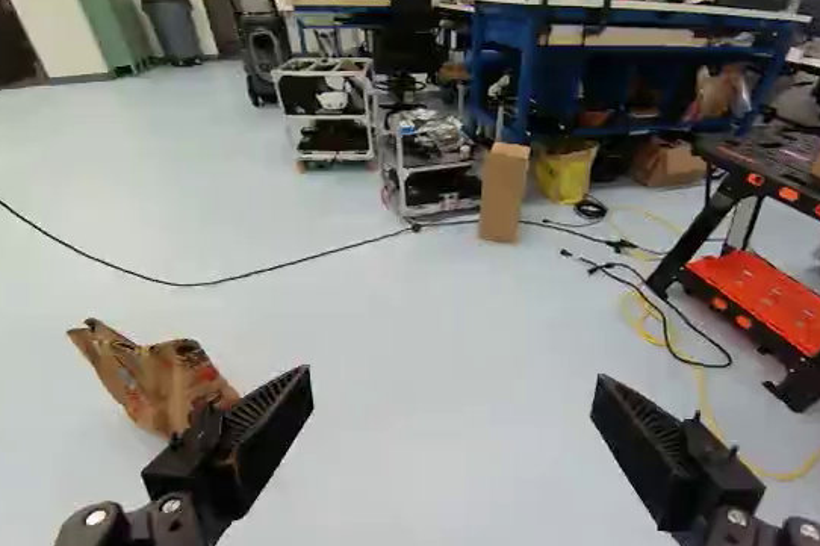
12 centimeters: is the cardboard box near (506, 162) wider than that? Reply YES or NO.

YES

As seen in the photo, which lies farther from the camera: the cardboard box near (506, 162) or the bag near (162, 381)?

The cardboard box

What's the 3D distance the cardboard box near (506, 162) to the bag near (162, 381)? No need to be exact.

154 centimeters

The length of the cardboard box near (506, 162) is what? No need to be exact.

48 centimeters

